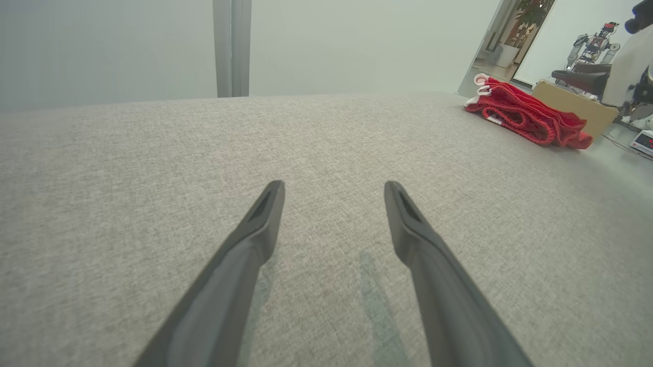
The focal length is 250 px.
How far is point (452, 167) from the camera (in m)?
0.216
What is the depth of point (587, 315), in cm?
12.3
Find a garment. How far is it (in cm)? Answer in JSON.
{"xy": [547, 125], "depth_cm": 32.2}
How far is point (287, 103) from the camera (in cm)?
28.5
